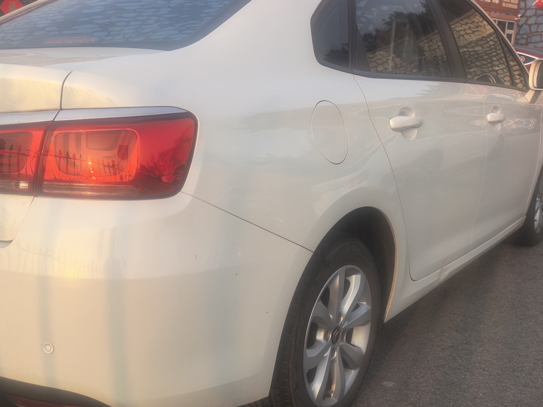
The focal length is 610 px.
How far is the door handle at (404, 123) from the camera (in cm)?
193.6
